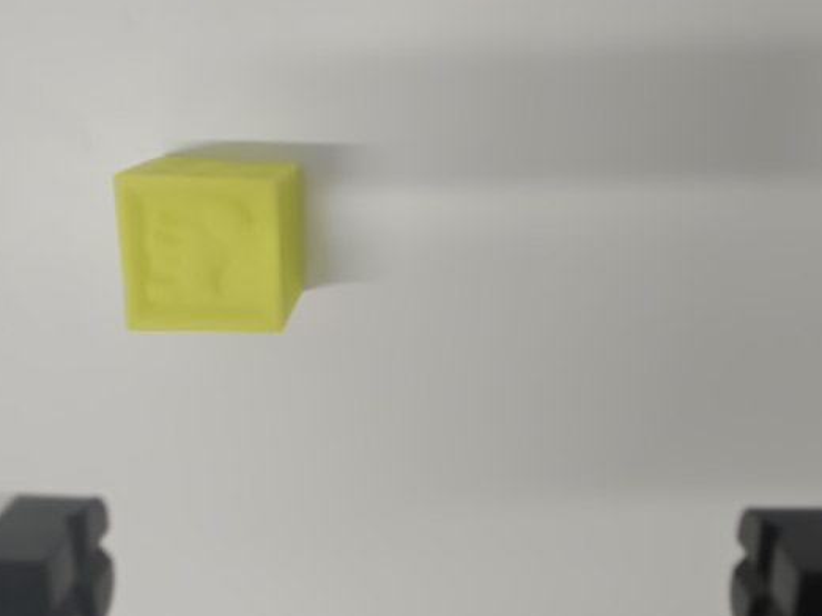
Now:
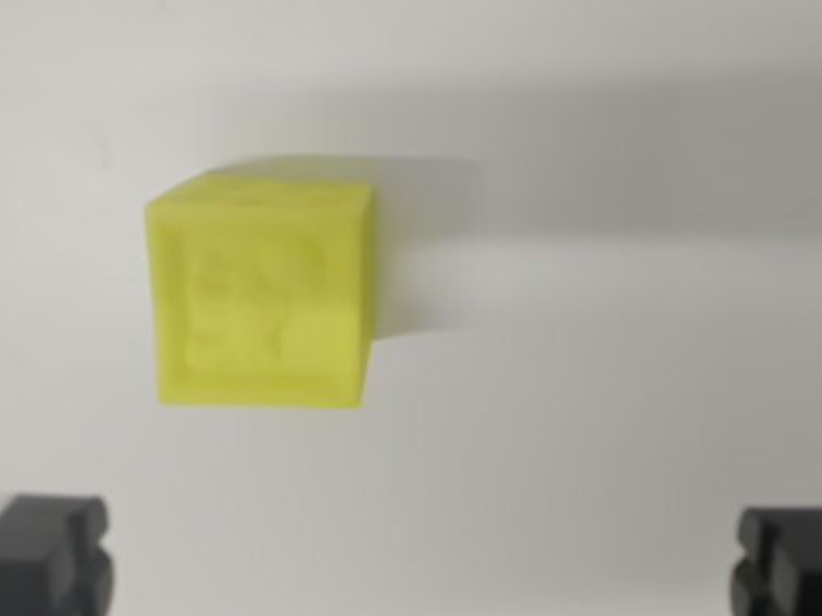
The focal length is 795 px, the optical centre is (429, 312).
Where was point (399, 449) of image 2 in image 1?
[329, 378]
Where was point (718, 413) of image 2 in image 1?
[585, 344]
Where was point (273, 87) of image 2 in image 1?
[216, 86]
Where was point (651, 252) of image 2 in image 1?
[523, 214]
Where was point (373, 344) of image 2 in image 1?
[307, 290]
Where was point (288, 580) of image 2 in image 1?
[243, 489]
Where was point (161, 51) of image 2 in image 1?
[127, 58]
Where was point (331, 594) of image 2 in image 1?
[279, 501]
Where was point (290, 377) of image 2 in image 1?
[229, 309]
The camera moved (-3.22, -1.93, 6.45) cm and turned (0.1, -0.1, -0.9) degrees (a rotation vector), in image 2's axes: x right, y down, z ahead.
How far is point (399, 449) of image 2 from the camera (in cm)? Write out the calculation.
Match in image 1: (329, 378)
Lens distortion: small
With the camera's turn undone = (329, 378) rotated by (-0.1, 0.1, 0.9) degrees = (329, 378)
Disparity in y = 378 - 449 = -71 px
Pixels from centre = 378 - 312 = 66 px
Depth = (focal length * move down - pixels from centre * move ahead) / disparity = (795 * (-1.93) - 66 * 6.45) / (-71) = (-1534.35 - 425.7) / (-71) = -1960.05 / (-71) = 27.6 cm
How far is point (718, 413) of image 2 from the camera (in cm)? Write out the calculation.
Match in image 1: (585, 344)
Lens distortion: small
With the camera's turn undone = (585, 344) rotated by (-0.1, 0.1, 0.9) degrees = (586, 348)
Disparity in x = 586 - 718 = -132 px
Pixels from centre = 586 - 429 = 157 px
Depth = (focal length * move right - pixels from centre * move ahead) / disparity = (795 * (-3.22) - 157 * 6.45) / (-132) = (-2559.9 - 1012.65) / (-132) = -3572.55 / (-132) = 27.1 cm
